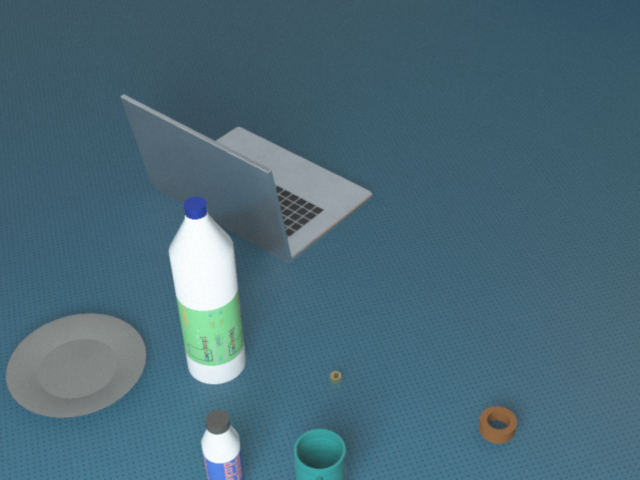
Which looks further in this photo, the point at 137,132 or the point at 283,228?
the point at 137,132

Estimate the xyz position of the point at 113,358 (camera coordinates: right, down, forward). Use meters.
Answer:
(-0.316, 0.181, 1.540)

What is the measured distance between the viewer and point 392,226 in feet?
5.786

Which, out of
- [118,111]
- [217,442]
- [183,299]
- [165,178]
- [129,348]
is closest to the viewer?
[217,442]

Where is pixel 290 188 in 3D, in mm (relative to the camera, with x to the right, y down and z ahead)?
(-54, -94, 1832)

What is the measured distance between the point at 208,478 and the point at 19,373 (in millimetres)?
372

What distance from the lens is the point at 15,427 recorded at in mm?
1450

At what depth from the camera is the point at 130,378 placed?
1497 millimetres

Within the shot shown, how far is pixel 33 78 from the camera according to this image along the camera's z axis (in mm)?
2161

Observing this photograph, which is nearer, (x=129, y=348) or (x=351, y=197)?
(x=129, y=348)

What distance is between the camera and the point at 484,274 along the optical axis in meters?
1.666

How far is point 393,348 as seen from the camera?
1547 millimetres

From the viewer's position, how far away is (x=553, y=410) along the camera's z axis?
1448 millimetres

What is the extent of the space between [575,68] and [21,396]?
1.322m

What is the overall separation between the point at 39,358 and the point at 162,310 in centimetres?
20.5

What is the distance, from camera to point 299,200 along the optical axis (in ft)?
5.918

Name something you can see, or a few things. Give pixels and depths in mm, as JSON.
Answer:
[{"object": "laptop", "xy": [245, 182], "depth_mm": 1605}]

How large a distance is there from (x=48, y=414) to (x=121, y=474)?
151 mm
